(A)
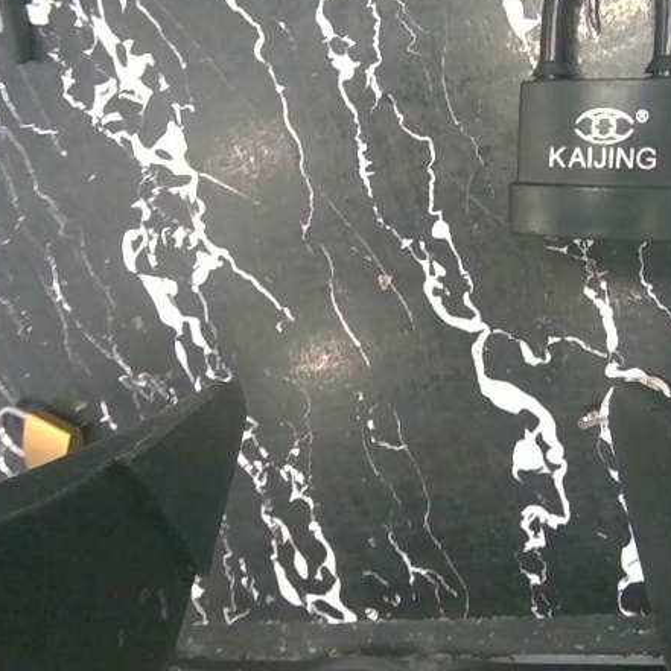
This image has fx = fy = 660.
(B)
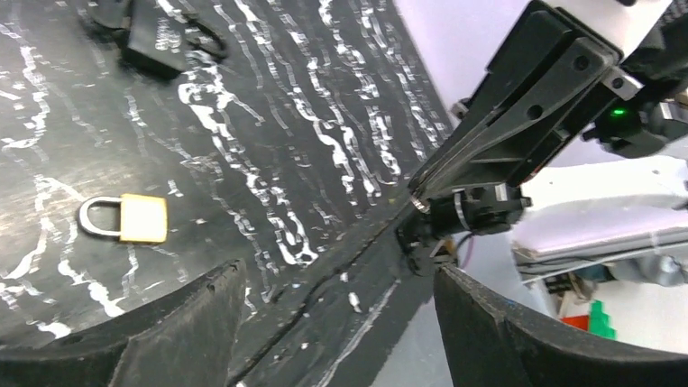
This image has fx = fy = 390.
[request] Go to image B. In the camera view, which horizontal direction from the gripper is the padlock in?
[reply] left
